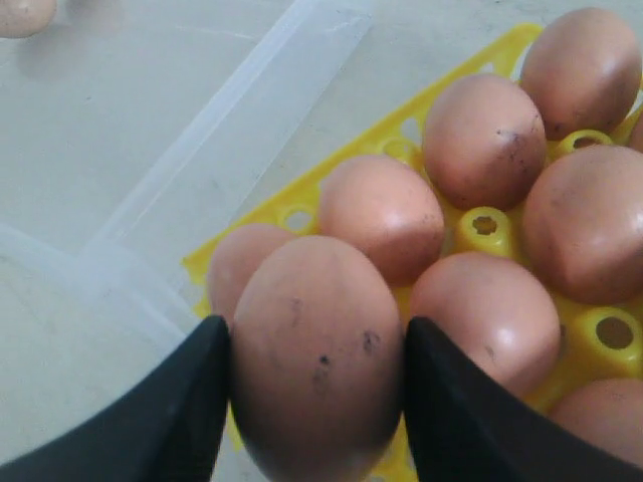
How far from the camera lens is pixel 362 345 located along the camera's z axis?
9.8 centimetres

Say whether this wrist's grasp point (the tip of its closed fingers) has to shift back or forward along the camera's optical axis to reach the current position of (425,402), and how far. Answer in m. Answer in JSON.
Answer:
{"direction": "back", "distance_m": 0.021}

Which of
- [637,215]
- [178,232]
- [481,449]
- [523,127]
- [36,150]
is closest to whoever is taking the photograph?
[481,449]

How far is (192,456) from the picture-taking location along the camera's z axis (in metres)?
0.088

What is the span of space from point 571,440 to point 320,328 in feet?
0.149

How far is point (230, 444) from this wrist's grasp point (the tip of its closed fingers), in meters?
0.099

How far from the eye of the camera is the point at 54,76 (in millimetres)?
365

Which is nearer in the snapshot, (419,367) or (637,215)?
(419,367)

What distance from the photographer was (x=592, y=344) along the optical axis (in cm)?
13.8

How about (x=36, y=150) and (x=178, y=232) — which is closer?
(x=178, y=232)

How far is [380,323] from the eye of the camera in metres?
0.103

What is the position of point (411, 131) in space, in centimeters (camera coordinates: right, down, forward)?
(4.0, -4.0, 22.0)

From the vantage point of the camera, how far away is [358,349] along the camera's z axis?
3.84 inches

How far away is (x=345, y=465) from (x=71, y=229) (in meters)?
0.231

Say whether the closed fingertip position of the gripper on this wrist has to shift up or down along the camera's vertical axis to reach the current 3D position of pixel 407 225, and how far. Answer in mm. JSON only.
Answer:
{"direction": "up", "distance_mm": 30}

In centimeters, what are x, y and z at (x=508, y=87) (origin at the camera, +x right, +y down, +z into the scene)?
(6.3, -4.5, 16.7)

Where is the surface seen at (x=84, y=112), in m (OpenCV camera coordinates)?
(-0.156, -0.072, 0.331)

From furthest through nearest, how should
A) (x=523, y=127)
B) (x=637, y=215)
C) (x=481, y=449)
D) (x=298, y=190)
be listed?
(x=298, y=190)
(x=523, y=127)
(x=637, y=215)
(x=481, y=449)

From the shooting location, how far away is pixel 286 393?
0.095m

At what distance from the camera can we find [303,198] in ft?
0.684

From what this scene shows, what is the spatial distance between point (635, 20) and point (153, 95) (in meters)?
0.284

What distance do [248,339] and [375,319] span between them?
0.087 feet

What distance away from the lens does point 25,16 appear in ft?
1.214

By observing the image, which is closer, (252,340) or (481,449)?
(481,449)

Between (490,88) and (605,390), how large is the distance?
0.097 metres

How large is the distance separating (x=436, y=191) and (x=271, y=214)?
0.067 metres

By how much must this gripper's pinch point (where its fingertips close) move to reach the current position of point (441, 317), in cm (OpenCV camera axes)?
(3.2, -0.7, 0.9)
